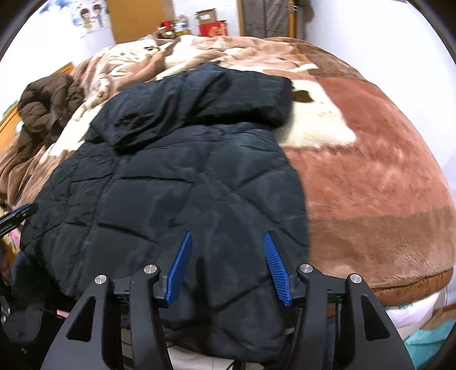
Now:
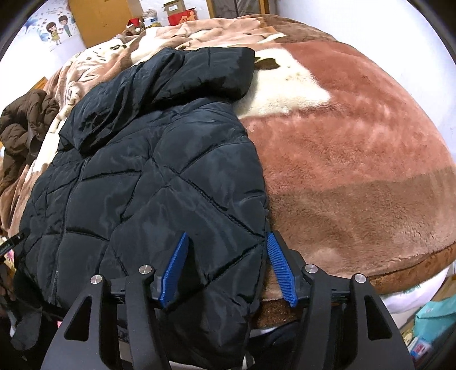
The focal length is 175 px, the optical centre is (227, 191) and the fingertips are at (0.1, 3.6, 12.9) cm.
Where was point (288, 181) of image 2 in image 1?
[319, 209]
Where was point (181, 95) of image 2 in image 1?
[228, 115]
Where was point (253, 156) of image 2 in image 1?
[300, 186]
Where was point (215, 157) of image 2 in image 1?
[269, 182]
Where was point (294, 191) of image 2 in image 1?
[323, 217]
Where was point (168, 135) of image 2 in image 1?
[219, 153]
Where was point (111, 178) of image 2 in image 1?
[158, 183]
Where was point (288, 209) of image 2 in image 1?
[318, 232]
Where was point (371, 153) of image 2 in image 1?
[384, 191]
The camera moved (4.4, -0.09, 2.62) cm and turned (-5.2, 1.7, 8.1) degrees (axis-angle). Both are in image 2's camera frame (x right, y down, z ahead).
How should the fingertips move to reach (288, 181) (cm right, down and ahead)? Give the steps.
Match in image 1: (319, 209)
Lens distortion: too large to triangulate
Depth ≈ 16.3 cm
Right of the camera ≈ 5.9 cm
Down from the camera ≈ -0.9 cm
From the fingertips = (right, down, depth) − fingertips = (5.9, -0.9, 16.3) − (0.1, 3.6, 12.9) = (5.8, -4.5, 3.4) cm
Between the fingers? no
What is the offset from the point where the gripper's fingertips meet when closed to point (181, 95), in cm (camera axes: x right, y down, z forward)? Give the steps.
Match in image 1: (228, 115)
Lens distortion: too large to triangulate
Depth ≈ 22.8 cm
Right of the camera ≈ -6.8 cm
Down from the camera ≈ -14.3 cm
From the fingertips = (right, down, depth) − fingertips = (-6.8, -14.3, 22.8) − (0.1, 3.6, 12.9) = (-6.9, -17.9, 9.9) cm
Between the fingers? no
